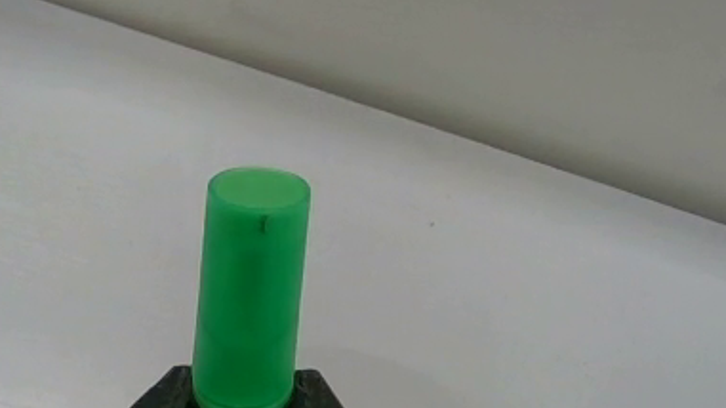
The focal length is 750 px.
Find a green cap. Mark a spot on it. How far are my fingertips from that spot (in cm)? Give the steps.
Where the fingertips would meet: pixel (240, 382), depth ≈ 14.9 cm
Green cap: pixel (258, 214), depth ≈ 10.3 cm
Ahead = object depth - fingertip depth = 10.3 - 14.9 = -4.6 cm
Right of the fingertips ≈ 0.4 cm
Down from the fingertips ≈ -2.8 cm
Distance = √(ahead² + right² + down²) = √((-4.6)² + 0.4² + (-2.8)²) = 5.4 cm
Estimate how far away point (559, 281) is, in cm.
35.5
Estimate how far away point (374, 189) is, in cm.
34.6
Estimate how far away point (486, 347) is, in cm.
32.6
